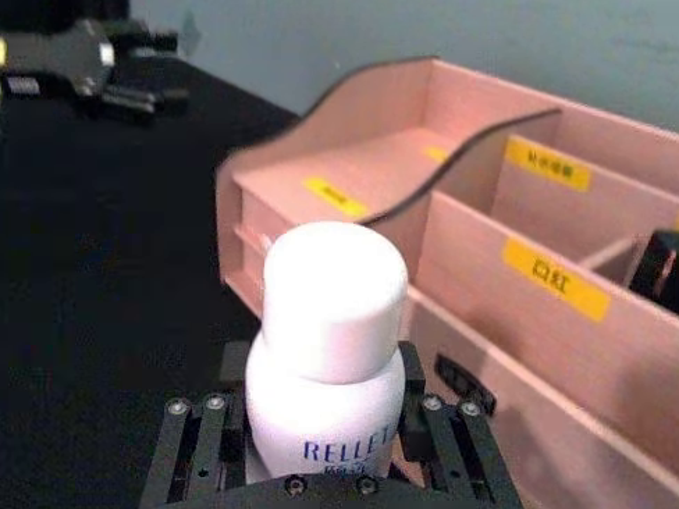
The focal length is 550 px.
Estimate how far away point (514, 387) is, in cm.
20.0
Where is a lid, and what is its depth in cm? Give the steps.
Pixel: (336, 278)
Edges: (330, 383), (338, 223)
Size in pixels = sqrt((338 - 330)**2 + (383 - 223)**2) = 160 px
Physical size ~ 3.7 cm
Distance = focal length * physical size / size in pixels = 550 * 3.7 / 160 = 12.7 cm
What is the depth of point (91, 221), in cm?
44.7
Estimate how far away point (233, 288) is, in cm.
37.5
